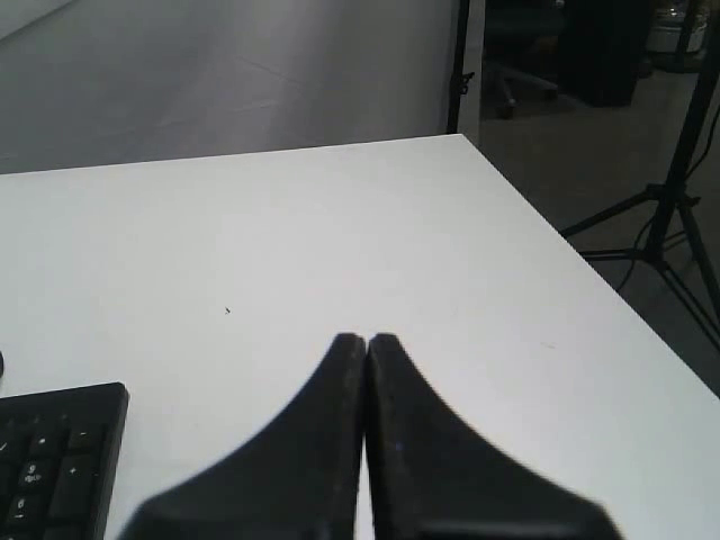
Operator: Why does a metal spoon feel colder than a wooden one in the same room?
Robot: Metal conducts heat away from your hand faster than wood does.
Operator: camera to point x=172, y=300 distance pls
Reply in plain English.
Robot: It's 435 millimetres away.
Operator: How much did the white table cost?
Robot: Can't tell from the photo
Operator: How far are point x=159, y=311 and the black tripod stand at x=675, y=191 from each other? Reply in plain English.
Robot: Around 1162 millimetres.
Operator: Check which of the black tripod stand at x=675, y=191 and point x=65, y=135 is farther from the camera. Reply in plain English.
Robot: The black tripod stand at x=675, y=191 is more distant.
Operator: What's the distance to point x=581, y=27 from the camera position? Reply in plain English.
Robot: About 2927 millimetres from the camera.
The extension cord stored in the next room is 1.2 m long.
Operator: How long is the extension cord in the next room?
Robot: 1.2 m
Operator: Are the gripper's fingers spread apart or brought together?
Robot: The gripper looks closed, with its fingers almost touching.
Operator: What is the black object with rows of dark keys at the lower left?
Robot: A keyboard or keypad
